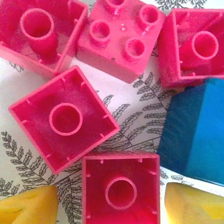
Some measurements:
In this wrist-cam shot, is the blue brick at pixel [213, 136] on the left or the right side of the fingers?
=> For the blue brick at pixel [213, 136], it's right.
